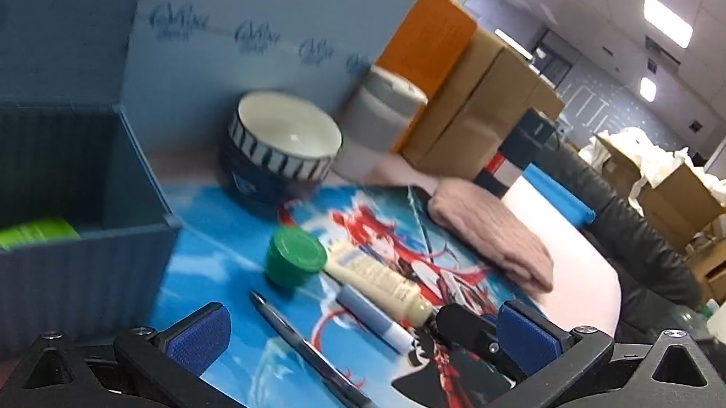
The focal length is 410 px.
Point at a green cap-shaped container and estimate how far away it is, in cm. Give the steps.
Location: (293, 255)
Opposite edges: (279, 288), (307, 232)
Size in the image = sqrt((307 - 279)^2 + (288 - 232)^2) = 63 px
Physical size ≈ 5.2 cm
Depth = focal length * physical size / size in the image = 410 * 5.2 / 63 = 33.8 cm
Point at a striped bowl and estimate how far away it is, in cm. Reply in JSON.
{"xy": [282, 151], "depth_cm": 35.0}
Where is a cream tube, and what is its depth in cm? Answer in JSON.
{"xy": [375, 277], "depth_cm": 37.0}
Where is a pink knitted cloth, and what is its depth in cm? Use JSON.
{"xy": [490, 239], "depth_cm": 58.6}
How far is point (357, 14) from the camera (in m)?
0.421
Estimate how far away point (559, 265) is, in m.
0.813
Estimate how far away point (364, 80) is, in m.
0.515
